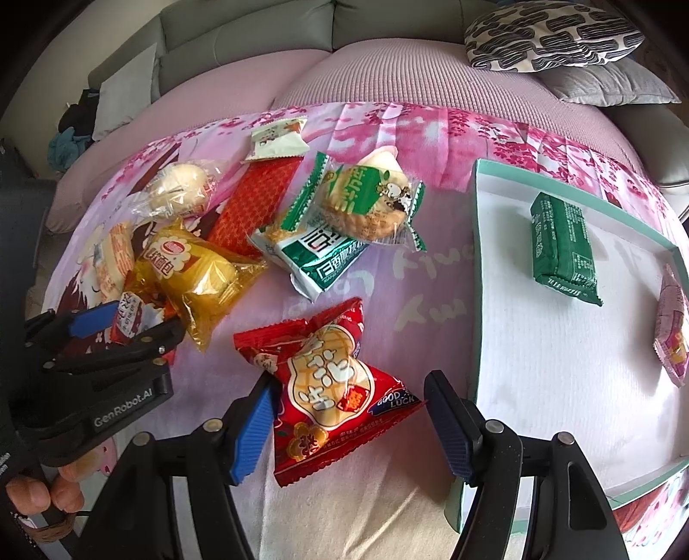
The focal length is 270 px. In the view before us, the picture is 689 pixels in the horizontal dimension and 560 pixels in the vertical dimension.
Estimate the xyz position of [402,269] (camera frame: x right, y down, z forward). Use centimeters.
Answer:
(3.3, -2.1, 16.2)

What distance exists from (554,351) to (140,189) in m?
0.459

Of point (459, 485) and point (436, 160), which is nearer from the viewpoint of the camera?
point (459, 485)

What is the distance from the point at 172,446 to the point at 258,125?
348mm

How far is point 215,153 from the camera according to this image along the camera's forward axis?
24.9 cm

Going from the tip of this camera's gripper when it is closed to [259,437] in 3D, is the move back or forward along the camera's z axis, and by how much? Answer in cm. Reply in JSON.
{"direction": "back", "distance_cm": 4.7}

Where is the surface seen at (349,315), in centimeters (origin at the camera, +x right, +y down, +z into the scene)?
(0.0, 0.5, 12.1)

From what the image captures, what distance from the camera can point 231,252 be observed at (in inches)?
6.69

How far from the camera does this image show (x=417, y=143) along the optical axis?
21.4 cm

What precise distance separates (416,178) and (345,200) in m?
0.097

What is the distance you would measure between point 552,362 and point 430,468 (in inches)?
3.77

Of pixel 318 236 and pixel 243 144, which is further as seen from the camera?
pixel 243 144

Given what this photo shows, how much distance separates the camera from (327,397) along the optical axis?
0.097m

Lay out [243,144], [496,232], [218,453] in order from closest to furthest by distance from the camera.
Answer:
[218,453], [496,232], [243,144]

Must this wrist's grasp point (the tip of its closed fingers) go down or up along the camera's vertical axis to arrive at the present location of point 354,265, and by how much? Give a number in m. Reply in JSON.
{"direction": "up", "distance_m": 0.061}

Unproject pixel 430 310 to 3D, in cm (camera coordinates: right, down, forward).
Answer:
(4.7, 0.4, 15.0)

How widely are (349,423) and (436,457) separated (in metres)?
0.060

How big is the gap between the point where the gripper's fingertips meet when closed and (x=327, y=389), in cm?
3.3

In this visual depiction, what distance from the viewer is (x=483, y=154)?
0.663ft

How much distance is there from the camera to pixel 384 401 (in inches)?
4.09

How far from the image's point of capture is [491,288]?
14.8 cm

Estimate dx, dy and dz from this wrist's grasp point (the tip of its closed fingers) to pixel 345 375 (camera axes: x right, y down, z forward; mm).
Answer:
(-3, -9, -29)

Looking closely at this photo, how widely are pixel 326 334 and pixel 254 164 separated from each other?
0.665 ft

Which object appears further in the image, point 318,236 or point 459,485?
point 318,236

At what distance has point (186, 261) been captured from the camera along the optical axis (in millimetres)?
136

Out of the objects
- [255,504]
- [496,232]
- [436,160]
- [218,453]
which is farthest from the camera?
[436,160]

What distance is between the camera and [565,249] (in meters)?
0.124
